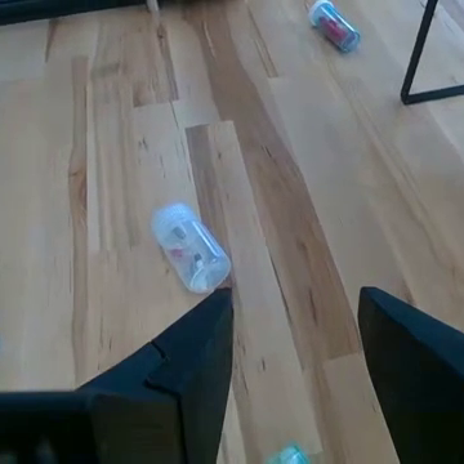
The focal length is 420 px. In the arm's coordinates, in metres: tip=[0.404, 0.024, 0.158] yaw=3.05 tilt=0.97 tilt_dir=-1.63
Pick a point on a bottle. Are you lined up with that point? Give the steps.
Bottle: pixel (196, 255)
Spot straight below the gripper: (295, 423)
Gap right in the picture ≈ -0.064 m
Gap up in the picture ≈ 0.102 m
Picture right, in the arm's axes = (cos(yaw), sin(yaw)) = (cos(3.05), sin(3.05)) = (-0.996, 0.091)
Picture up, in the arm's axes = (-sin(yaw), cos(yaw)) = (-0.091, -0.996)
Move = gap right × picture right + gap up × picture up = -0.064 × (-0.996, 0.091) + 0.102 × (-0.091, -0.996) = (0.054, -0.107) m
New position = tip + move = (0.404, 0.024) + (0.054, -0.107) = (0.458, -0.083) m
Distance to move = √(0.054² + (-0.107)²) = 0.120 m
Lined up (within 0.02 m)? 0.120 ≥ 0.02, so no
